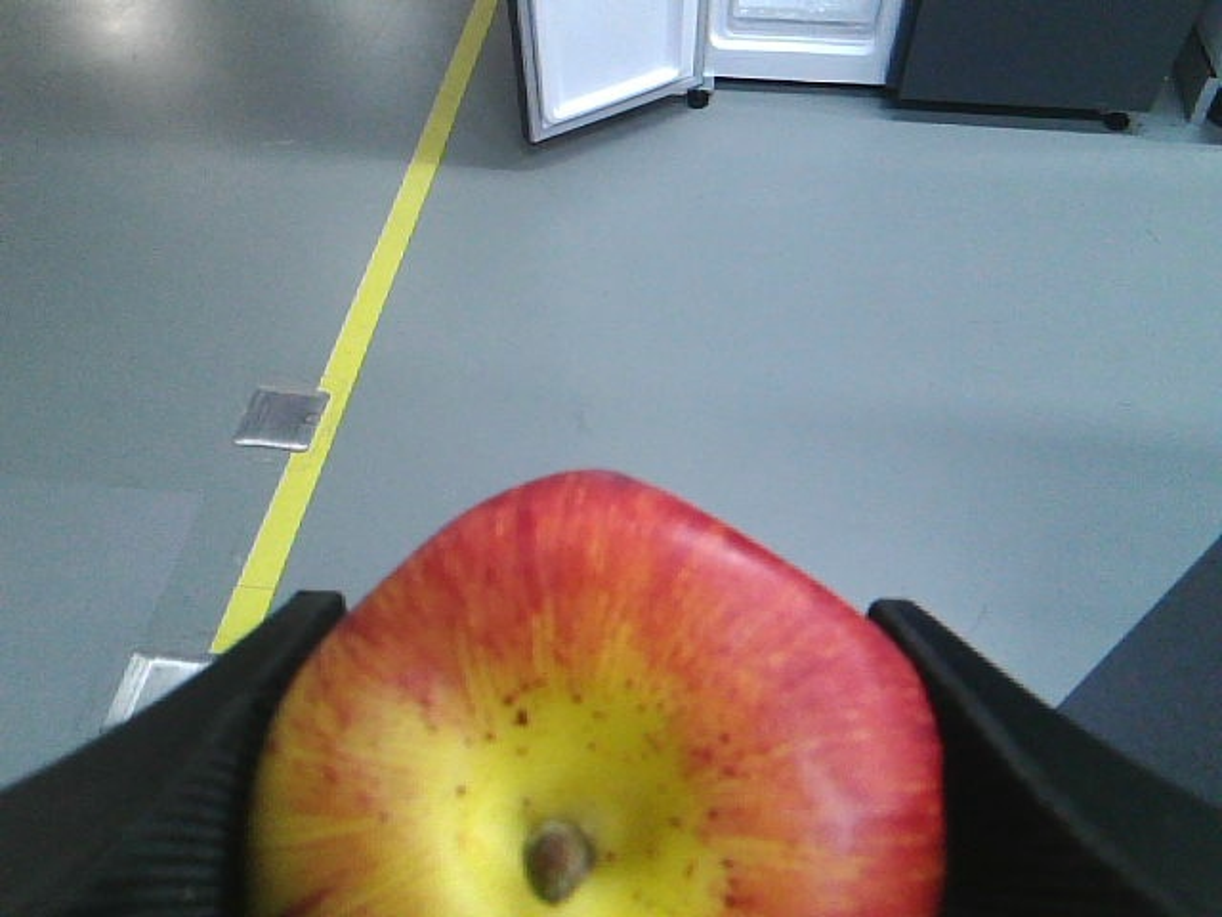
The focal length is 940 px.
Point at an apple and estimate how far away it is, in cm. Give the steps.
Pixel: (596, 707)
Endpoints: (287, 694), (923, 694)
Size in the image = 923 - 287 = 636 px
True size: about 6.5 cm
Distance from the camera = focal length * true size / size in the image = 940 * 6.5 / 636 = 9.6 cm
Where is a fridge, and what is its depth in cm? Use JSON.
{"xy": [596, 58], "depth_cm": 175.5}
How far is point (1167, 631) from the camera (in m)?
0.776
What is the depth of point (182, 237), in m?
1.771
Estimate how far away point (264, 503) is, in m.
1.400
